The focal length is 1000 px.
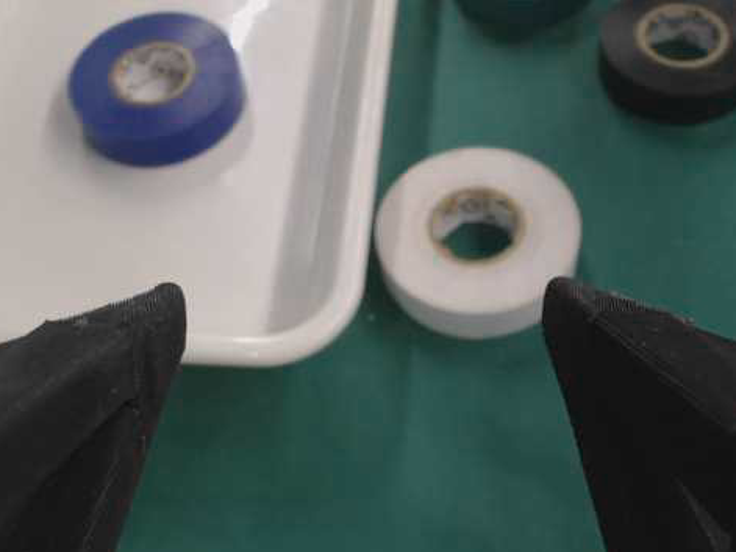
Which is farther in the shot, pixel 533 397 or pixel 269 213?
pixel 269 213

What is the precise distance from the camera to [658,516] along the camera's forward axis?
0.13m

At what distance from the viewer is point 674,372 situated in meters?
0.12

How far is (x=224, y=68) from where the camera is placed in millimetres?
424

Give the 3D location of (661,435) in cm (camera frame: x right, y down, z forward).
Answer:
(3.5, 1.9, 11.8)

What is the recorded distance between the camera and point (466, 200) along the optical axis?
0.38 meters

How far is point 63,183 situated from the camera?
1.392 ft

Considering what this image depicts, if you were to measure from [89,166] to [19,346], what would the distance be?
12.58 inches

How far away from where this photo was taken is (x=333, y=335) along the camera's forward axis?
32.9 cm

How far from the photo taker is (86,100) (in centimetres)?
41.7

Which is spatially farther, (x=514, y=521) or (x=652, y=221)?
(x=652, y=221)

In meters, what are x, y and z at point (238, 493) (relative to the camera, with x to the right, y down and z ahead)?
(-0.045, 0.075, 0.344)

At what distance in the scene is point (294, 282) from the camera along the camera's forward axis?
388 millimetres

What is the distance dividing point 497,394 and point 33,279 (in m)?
0.19

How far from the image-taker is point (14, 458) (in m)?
0.10

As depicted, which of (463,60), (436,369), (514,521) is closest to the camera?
(514,521)

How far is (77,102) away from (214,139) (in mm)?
60

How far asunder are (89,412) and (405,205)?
267 millimetres

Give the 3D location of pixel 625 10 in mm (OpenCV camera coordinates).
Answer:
(111, -114, 428)

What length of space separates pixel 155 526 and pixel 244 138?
17.1 centimetres

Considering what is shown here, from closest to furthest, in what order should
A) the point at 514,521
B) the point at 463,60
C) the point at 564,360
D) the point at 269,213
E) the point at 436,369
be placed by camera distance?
the point at 564,360
the point at 514,521
the point at 436,369
the point at 269,213
the point at 463,60

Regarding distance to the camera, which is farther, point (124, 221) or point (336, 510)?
point (124, 221)

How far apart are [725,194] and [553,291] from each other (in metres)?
0.26
